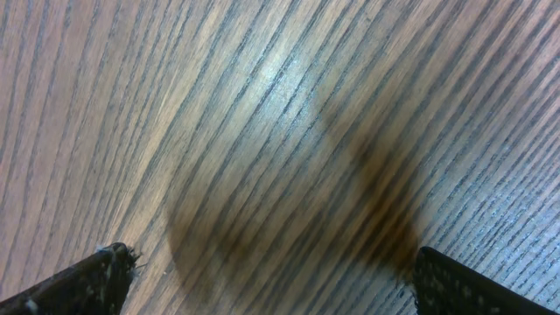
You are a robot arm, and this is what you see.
Tell me the distance from the camera to pixel (x=129, y=101).
[A] 11.5 cm
[B] 3.7 cm
[C] 6.5 cm
A
Tell me the distance from the camera to pixel (x=130, y=13).
[A] 10.9 cm
[B] 20.3 cm
[C] 37.9 cm
[D] 70.6 cm
A
Tell me the distance from the camera to pixel (x=516, y=135).
[A] 15.6 cm
[B] 27.4 cm
[C] 8.9 cm
[D] 48.3 cm
C
Tell me the distance from the camera to pixel (x=197, y=84).
[A] 16.1 cm
[B] 10.8 cm
B
Tell me the distance from the camera to pixel (x=535, y=18).
[A] 14.8 cm
[B] 26.3 cm
[C] 8.3 cm
[D] 46.9 cm
C
Tell me the distance from the camera to pixel (x=486, y=127).
[A] 19.4 cm
[B] 9.0 cm
B
